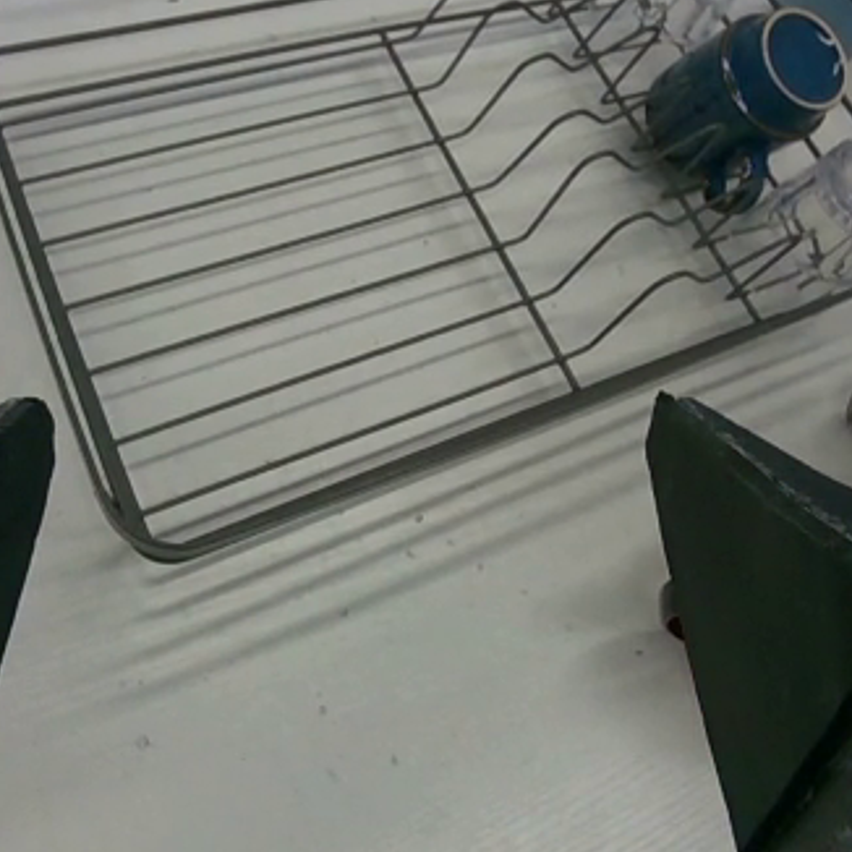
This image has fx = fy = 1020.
The dark blue cup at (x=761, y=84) is the destination. Which way should the rack at (x=348, y=226) be pushed: left or right?

right

Is the 3 cm opening of the gripper too small for the dark blue cup?

yes

Given the rack at (x=348, y=226), is the dark blue cup down or up from it in the picture?

up

